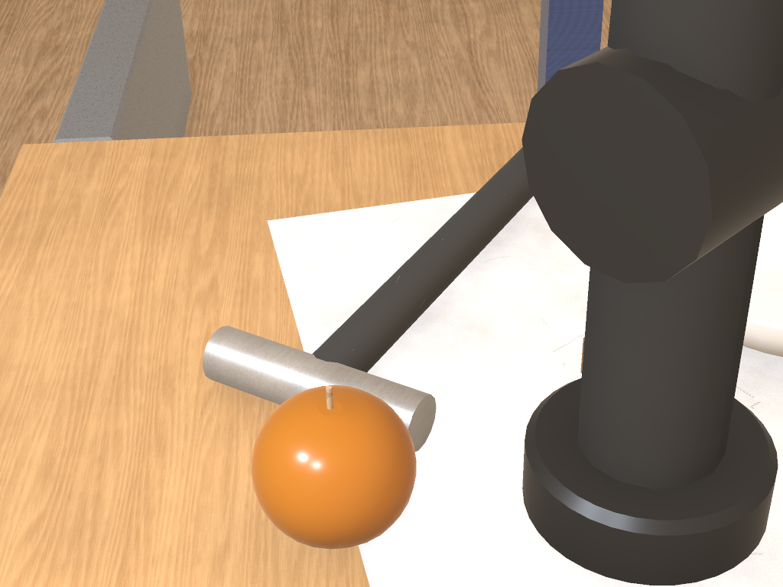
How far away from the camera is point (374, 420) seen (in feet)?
1.64

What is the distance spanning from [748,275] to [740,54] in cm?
9.2

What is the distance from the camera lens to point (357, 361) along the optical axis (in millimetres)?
593

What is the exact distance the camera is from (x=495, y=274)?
2.247 ft

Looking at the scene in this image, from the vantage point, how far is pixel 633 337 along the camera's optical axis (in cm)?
46.0

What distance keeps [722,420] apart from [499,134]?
365 mm

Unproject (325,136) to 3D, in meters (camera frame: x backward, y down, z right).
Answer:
(-0.821, -0.101, -0.042)

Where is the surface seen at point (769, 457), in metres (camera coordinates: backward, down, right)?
(-0.509, 0.065, 0.150)

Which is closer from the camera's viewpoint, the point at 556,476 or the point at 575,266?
the point at 556,476

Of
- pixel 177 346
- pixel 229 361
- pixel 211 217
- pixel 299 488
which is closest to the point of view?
pixel 299 488

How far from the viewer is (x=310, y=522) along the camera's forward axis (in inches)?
19.31

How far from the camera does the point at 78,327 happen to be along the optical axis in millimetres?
654

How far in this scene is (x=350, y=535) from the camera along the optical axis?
49.5 cm

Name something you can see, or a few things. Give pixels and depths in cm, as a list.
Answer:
- hammer [376,316]: 61.3 cm

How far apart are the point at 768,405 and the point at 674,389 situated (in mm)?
141

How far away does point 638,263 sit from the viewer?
425 mm

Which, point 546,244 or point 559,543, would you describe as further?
point 546,244

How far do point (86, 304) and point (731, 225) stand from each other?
0.38m
